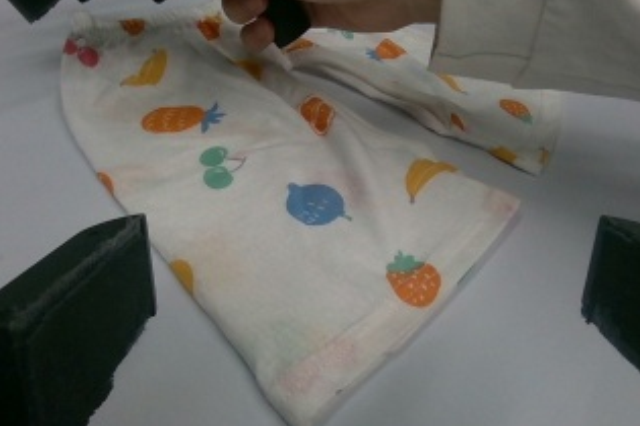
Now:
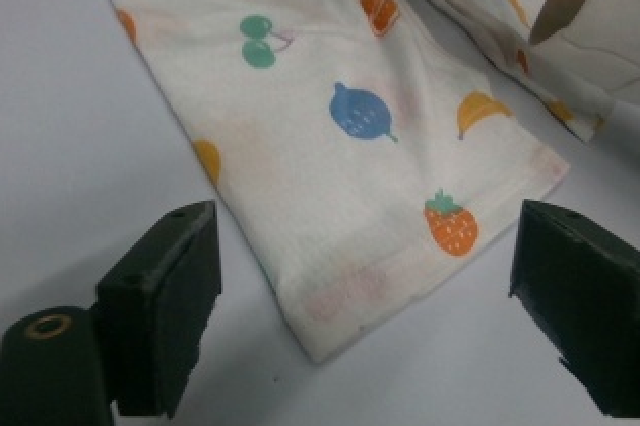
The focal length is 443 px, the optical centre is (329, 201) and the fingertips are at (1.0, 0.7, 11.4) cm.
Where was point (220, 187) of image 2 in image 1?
[196, 296]
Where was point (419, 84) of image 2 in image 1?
[362, 166]
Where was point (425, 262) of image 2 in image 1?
[393, 319]
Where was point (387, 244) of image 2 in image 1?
[354, 311]
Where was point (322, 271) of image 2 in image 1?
[295, 349]
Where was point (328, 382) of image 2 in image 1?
out of view
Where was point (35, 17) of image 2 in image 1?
[33, 195]
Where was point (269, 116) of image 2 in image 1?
[232, 226]
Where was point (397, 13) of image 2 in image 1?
[332, 113]
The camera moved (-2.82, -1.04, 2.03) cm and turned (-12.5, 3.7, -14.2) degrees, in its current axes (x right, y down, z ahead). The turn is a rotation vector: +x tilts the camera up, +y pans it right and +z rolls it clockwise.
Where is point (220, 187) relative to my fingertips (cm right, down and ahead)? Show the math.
Same point in image 1: (196, 296)
Lens distortion: small
With the camera's turn undone = (196, 296) rotated by (12.5, -3.7, 14.2) degrees = (159, 161)
Parallax in x = 159 - 220 = -61 px
Pixels from centre = 159 - 329 = -170 px
Depth = (focal length * move right - pixels from centre * move ahead) / parallax = (443 * (-2.82) - (-170) * 2.03) / (-61) = (-1249.26 - (-345.1)) / (-61) = -904.16 / (-61) = 14.8 cm
Right of the camera = (x - centre x) * depth / focal length = (220 - 329) * 14.8 / 443 = -3.6 cm
Down from the camera = (y - centre y) * depth / focal length = (187 - 201) * 14.8 / 443 = -0.5 cm
Offset = (right, down, depth) - fingertips = (-3.6, -0.5, 14.8) - (1.0, 0.7, 11.4) = (-4.6, -1.2, 3.4) cm
Between the fingers? no
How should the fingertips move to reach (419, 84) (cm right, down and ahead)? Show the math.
Same point in image 1: (362, 166)
Lens distortion: small
With the camera's turn undone = (362, 166) rotated by (12.5, -3.7, 14.2) degrees = (354, 73)
Parallax in x = 354 - 419 = -65 px
Pixels from centre = 354 - 329 = 25 px
Depth = (focal length * move right - pixels from centre * move ahead) / parallax = (443 * (-2.82) - 25 * 2.03) / (-65) = (-1249.26 - 50.75) / (-65) = -1300.01 / (-65) = 20.0 cm
Right of the camera = (x - centre x) * depth / focal length = (419 - 329) * 20.0 / 443 = 4.1 cm
Down from the camera = (y - centre y) * depth / focal length = (84 - 201) * 20.0 / 443 = -5.3 cm
Offset = (right, down, depth) - fingertips = (4.1, -5.3, 20.0) - (1.0, 0.7, 11.4) = (3.1, -6.0, 8.6) cm
Between the fingers? no
